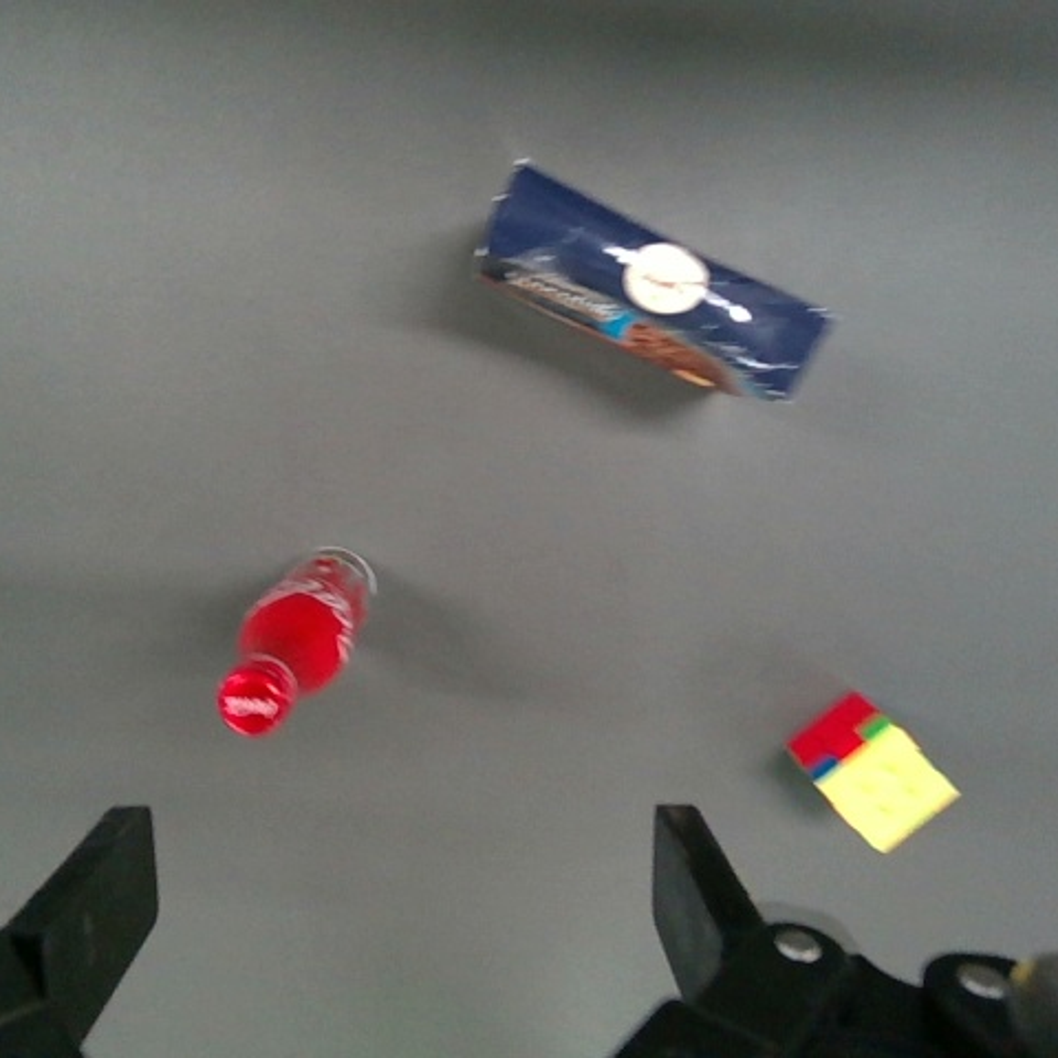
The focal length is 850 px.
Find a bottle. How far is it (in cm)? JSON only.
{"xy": [298, 629], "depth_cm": 39.8}
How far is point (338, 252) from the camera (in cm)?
48.7
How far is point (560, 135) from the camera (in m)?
0.473
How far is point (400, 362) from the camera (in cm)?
49.7
